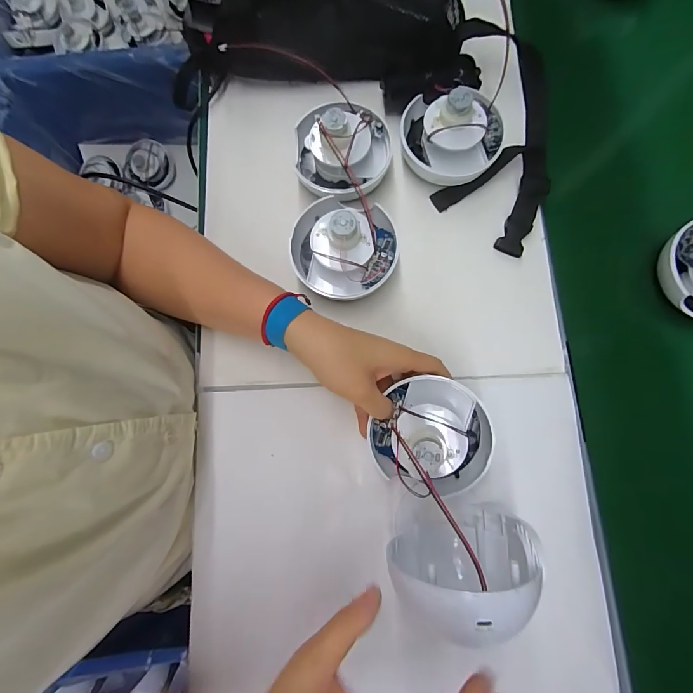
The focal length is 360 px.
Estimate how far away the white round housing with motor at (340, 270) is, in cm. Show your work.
Edges: (289, 248), (397, 248)
Actual size ≈ 10.8 cm
Size in pixels = 397 − 289 = 108 px
Depth = focal length × actual size / size in pixels = 360 × 10.8 / 108 = 36.0 cm
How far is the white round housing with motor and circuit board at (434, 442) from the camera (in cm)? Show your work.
Edges: (367, 436), (493, 436)
Actual size ≈ 11.1 cm
Size in pixels = 493 − 367 = 126 px
Depth = focal length × actual size / size in pixels = 360 × 11.1 / 126 = 31.7 cm
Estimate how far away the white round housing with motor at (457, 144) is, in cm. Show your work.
Edges: (400, 136), (503, 136)
Actual size ≈ 10.9 cm
Size in pixels = 503 − 400 = 103 px
Depth = focal length × actual size / size in pixels = 360 × 10.9 / 103 = 38.1 cm
